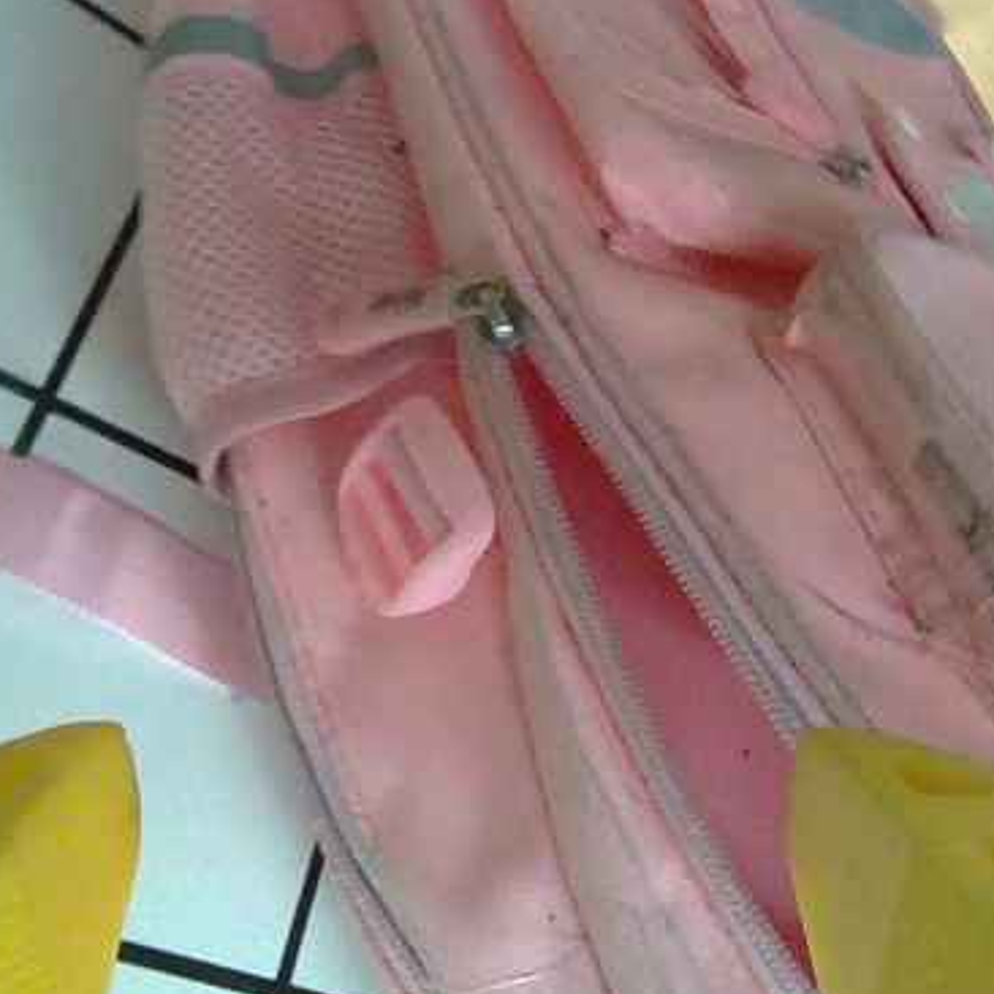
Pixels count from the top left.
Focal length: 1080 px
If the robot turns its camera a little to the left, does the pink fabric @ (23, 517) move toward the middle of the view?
yes
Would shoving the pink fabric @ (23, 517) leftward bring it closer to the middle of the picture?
no
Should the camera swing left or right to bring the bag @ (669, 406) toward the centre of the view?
right
